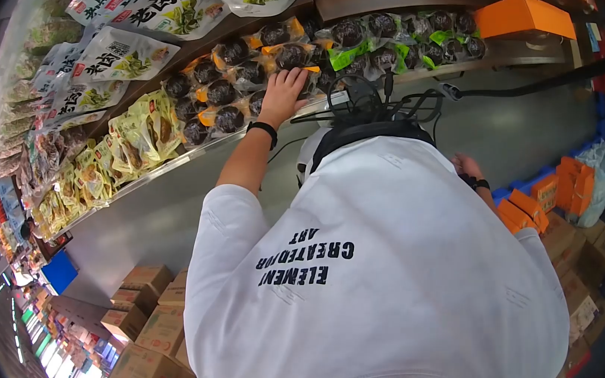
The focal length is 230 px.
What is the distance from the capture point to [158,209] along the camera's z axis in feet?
4.911

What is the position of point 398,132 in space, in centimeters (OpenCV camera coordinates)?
(14.4, -8.5, 31.5)

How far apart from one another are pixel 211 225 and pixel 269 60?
49.1cm

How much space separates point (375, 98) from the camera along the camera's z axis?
1.967 ft

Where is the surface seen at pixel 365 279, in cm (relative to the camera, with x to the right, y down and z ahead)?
(4.9, 7.1, 16.5)

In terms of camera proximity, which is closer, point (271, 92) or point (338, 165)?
point (338, 165)

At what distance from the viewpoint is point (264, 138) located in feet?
1.442

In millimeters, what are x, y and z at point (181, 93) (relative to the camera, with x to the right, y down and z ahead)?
(-357, -281, 568)

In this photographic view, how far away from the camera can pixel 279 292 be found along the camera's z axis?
0.179m

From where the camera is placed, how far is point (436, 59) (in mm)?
510

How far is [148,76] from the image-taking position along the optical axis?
48.1cm

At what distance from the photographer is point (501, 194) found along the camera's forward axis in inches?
46.26

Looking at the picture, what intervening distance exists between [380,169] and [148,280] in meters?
2.188

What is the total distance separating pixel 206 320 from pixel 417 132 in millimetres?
383

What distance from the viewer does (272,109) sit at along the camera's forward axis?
20.04 inches

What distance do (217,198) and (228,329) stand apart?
0.200m

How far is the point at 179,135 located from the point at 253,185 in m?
0.462

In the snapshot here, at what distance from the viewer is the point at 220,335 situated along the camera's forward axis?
0.525 feet

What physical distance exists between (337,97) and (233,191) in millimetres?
431
